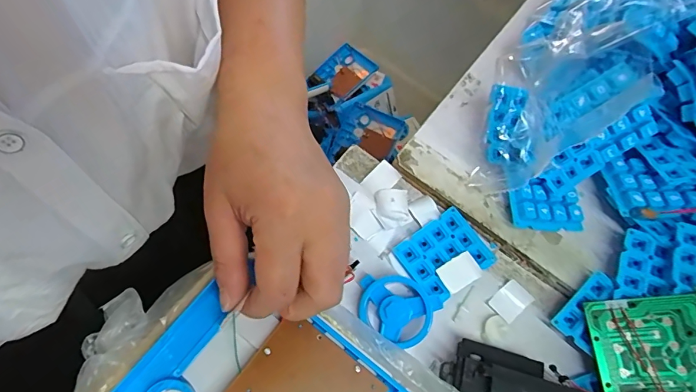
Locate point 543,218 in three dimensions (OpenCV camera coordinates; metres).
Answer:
(0.139, 0.017, 0.319)

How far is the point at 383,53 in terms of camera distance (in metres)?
1.240

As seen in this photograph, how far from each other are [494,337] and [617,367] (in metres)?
0.072

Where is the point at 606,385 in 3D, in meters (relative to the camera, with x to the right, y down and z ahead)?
(0.162, 0.120, 0.278)

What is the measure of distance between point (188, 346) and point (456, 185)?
223mm

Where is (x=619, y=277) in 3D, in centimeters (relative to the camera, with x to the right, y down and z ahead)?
(18.3, 5.6, 30.5)

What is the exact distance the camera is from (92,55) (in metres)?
0.189

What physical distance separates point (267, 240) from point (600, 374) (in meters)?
0.234

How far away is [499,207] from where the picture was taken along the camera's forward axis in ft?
1.091

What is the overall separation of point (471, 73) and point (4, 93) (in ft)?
1.080

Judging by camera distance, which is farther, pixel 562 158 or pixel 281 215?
pixel 562 158

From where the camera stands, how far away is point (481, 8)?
115.0 centimetres

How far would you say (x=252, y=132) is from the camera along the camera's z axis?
0.225 metres

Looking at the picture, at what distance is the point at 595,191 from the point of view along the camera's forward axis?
348mm

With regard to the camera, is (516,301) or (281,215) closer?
(281,215)

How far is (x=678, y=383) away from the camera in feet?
0.889

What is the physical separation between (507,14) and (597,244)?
3.142 ft

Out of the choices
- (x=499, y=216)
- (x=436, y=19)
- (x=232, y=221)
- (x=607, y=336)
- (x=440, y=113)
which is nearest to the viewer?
(x=232, y=221)

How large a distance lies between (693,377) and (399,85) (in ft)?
3.449

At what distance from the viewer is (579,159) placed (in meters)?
0.335

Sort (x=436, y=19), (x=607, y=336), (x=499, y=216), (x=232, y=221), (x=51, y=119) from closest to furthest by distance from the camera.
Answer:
1. (x=51, y=119)
2. (x=232, y=221)
3. (x=607, y=336)
4. (x=499, y=216)
5. (x=436, y=19)

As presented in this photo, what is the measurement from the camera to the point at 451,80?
1.188 meters

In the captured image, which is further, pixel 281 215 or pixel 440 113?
pixel 440 113
